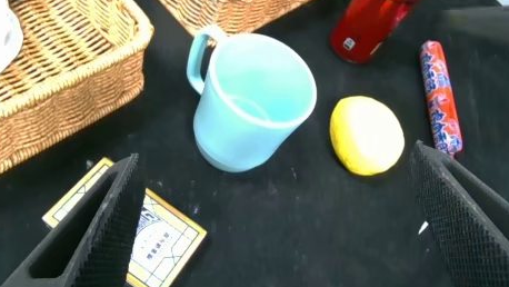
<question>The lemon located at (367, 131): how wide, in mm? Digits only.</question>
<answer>63</answer>
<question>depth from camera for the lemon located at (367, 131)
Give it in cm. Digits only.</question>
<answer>32.9</answer>
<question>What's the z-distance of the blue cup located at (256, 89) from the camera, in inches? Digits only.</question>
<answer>12.0</answer>
